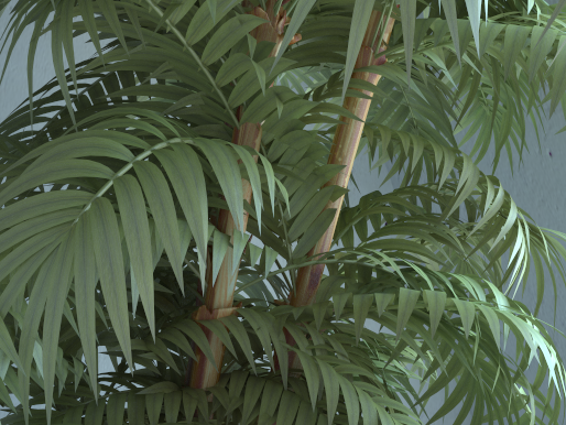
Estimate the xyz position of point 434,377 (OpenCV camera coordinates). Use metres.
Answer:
(0.20, 0.22, 1.27)

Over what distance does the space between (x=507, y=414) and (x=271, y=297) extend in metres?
0.39

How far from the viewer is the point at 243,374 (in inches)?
33.8

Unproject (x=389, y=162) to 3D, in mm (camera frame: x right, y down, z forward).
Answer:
(254, -120, 2327)

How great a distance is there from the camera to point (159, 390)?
0.84 meters

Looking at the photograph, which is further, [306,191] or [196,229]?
[306,191]

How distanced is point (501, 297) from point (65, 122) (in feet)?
1.47

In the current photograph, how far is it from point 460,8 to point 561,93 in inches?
17.5

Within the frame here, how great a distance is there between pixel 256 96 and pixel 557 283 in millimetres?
1366

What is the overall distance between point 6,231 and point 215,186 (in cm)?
26

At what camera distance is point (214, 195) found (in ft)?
2.90

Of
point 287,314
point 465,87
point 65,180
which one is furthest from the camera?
point 465,87

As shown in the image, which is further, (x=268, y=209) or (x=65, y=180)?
(x=268, y=209)

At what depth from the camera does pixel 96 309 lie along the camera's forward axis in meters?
0.80

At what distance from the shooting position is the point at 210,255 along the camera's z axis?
92 centimetres

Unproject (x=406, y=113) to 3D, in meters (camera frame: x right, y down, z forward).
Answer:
(0.15, -0.12, 1.16)

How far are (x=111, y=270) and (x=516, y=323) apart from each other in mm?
306

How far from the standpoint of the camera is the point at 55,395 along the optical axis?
0.82m

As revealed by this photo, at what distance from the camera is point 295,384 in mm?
845

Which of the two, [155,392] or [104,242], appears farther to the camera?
[155,392]

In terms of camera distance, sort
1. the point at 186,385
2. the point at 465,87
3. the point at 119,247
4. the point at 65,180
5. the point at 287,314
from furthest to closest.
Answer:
the point at 465,87
the point at 186,385
the point at 287,314
the point at 65,180
the point at 119,247

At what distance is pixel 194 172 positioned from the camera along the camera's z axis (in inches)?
27.1

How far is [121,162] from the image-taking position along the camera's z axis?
0.99m
